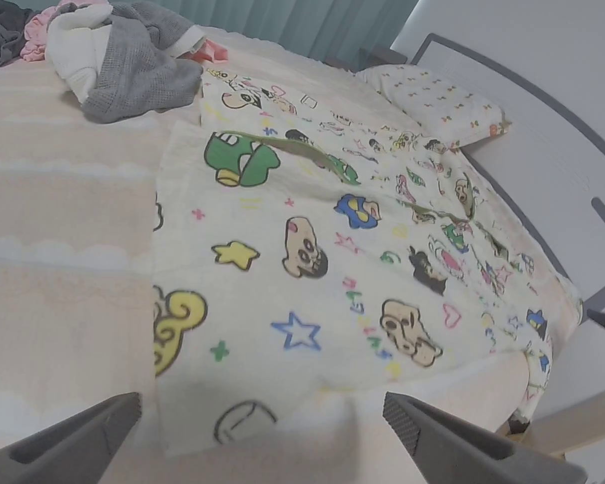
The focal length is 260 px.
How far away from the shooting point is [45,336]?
68mm

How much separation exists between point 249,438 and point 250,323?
0.162 feet

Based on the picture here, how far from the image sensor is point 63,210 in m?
0.11

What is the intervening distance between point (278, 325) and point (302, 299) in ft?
0.07

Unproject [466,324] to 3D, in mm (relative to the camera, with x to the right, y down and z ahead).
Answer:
(143, 67, 201)

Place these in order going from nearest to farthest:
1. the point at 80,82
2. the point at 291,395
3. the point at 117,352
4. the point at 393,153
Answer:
the point at 117,352 < the point at 291,395 < the point at 80,82 < the point at 393,153

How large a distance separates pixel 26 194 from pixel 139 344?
0.12 metres

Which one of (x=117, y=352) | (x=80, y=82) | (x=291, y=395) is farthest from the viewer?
(x=80, y=82)

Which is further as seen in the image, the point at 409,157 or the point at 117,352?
the point at 409,157

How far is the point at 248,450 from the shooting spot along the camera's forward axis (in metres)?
0.08

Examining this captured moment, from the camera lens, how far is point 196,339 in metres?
0.10

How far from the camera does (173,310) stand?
99mm

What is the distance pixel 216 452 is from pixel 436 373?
14.4cm

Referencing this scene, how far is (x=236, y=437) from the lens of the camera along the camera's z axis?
8.2 cm

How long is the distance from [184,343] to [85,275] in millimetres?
60

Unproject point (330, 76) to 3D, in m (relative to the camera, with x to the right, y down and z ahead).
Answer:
(0.114, -0.603, 0.877)

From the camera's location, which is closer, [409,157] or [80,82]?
[80,82]

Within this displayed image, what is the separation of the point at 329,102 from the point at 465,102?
32.41 inches

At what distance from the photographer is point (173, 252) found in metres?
0.12

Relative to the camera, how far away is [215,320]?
0.344ft

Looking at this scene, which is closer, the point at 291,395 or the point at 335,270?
the point at 291,395

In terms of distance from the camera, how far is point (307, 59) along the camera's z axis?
105.5 cm

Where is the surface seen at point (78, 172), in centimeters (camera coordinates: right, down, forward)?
(-14.7, -5.2, 13.3)
